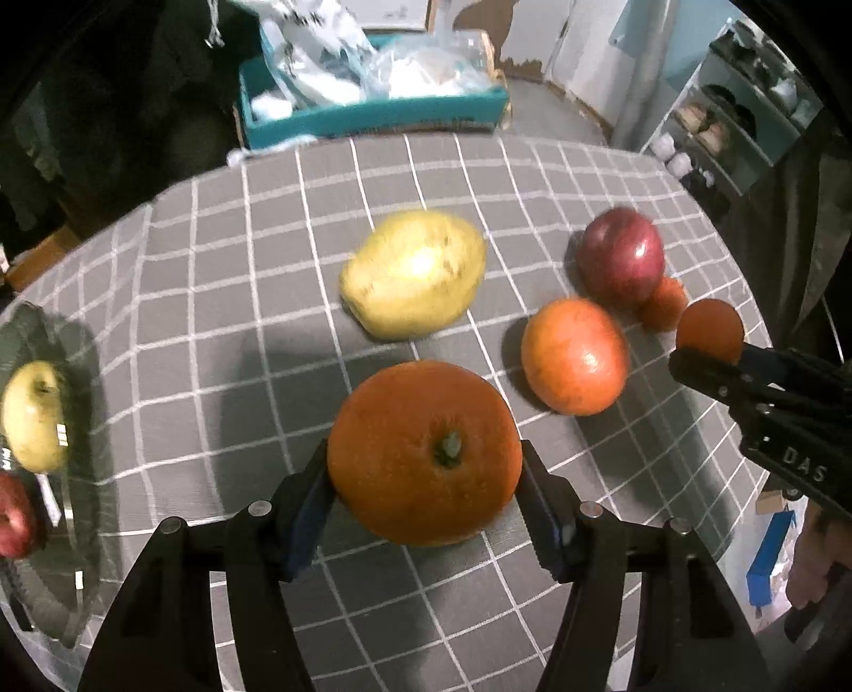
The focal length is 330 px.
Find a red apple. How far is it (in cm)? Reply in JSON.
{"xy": [619, 255], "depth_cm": 17.6}
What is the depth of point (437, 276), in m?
0.137
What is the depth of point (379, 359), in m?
0.175
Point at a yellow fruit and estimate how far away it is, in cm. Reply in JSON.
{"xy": [415, 274], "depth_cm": 13.5}
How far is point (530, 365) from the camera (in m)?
0.158
